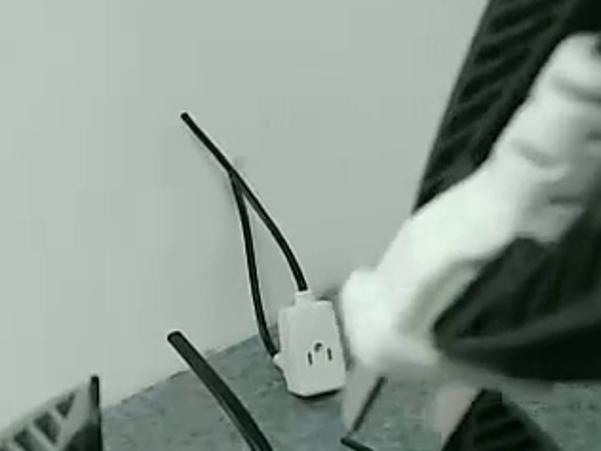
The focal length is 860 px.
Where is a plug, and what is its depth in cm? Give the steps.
Pixel: (309, 358)
Endpoints: (297, 294), (317, 395)
Size in pixels = √((317 - 297)² + (395 - 294)²) = 103 px
Actual size ≈ 5.7 cm
Distance = focal length · actual size / size in pixels = 860 · 5.7 / 103 = 47.6 cm
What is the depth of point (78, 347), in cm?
53.1
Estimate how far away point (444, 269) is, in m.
0.09
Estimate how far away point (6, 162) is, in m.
0.48
